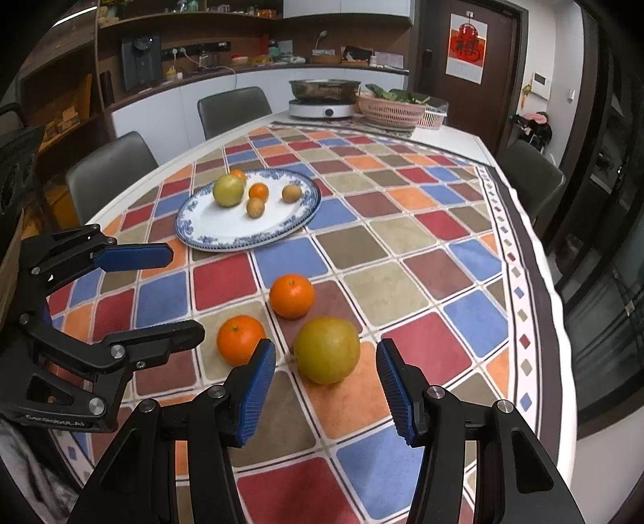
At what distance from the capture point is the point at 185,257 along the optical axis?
275mm

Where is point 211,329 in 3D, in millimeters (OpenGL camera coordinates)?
(-107, -49, -211)

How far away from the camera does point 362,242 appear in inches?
11.65

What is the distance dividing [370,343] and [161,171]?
2.058ft

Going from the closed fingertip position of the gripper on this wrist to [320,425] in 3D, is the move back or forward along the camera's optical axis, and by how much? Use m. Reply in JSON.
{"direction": "forward", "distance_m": 0.032}

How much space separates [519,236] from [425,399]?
0.412 m

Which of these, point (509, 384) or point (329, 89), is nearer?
point (509, 384)

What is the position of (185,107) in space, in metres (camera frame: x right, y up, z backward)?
(-0.709, 0.860, -0.888)

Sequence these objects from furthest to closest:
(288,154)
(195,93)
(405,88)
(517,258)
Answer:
1. (405,88)
2. (195,93)
3. (288,154)
4. (517,258)

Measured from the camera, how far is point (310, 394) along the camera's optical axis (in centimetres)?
17.7

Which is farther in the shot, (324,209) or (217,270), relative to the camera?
(324,209)

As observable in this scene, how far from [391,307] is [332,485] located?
167mm

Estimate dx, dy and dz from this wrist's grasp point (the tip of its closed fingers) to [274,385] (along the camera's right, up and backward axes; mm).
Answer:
(-41, -48, -51)

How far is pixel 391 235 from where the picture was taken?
308 mm

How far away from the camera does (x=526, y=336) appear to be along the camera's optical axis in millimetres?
206

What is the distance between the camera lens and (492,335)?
21.0 cm

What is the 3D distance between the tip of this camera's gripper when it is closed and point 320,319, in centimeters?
4.5

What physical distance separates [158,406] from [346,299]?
0.638 feet

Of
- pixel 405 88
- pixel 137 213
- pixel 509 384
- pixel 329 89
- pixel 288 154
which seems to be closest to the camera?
pixel 509 384

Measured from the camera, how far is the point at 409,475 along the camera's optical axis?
0.131 m

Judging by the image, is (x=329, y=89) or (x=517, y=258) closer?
(x=517, y=258)

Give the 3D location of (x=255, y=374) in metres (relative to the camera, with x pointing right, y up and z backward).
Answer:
(-0.028, -0.039, -0.091)

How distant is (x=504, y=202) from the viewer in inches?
16.14

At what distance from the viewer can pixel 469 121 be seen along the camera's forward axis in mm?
1662

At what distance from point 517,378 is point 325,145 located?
1.942 feet

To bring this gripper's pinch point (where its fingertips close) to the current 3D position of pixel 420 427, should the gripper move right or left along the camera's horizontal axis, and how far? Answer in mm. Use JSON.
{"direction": "right", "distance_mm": 30}

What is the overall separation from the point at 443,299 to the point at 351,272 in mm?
103
